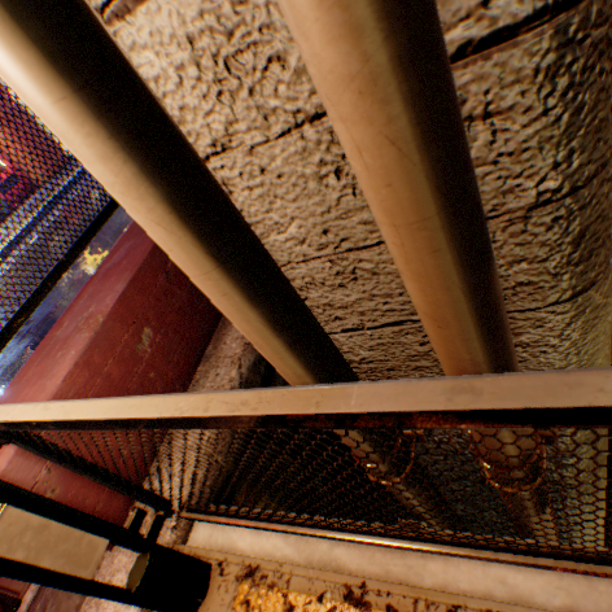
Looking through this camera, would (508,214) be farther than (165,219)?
Yes

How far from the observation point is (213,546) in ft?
7.03

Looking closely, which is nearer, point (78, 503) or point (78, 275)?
point (78, 503)

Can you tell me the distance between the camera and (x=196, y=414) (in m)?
1.00

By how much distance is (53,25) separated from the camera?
73 cm

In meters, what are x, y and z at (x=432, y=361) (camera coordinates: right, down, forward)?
(0.53, 0.24, 1.69)

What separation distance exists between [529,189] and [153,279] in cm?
238

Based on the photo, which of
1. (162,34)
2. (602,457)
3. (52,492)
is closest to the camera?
(162,34)

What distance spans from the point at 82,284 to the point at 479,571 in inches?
271

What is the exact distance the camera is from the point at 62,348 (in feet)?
8.00

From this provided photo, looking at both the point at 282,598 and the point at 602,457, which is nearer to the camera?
the point at 282,598

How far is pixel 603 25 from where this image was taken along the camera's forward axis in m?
0.86

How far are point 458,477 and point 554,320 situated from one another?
0.70 metres

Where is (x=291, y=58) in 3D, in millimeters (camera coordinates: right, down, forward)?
(-29, -544, 987)

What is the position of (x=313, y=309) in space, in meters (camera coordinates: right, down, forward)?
(0.03, 0.02, 1.63)

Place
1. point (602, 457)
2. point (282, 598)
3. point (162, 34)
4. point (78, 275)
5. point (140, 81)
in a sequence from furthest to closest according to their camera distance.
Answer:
point (78, 275)
point (602, 457)
point (282, 598)
point (162, 34)
point (140, 81)

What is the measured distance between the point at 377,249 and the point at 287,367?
0.47 m

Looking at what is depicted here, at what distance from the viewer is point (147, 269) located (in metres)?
2.81

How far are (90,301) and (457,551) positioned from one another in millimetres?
2483

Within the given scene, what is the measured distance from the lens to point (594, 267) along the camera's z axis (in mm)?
1247

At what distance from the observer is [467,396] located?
2.27 feet

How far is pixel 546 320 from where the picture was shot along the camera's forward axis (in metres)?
1.36

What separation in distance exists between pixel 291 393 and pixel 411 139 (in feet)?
1.78
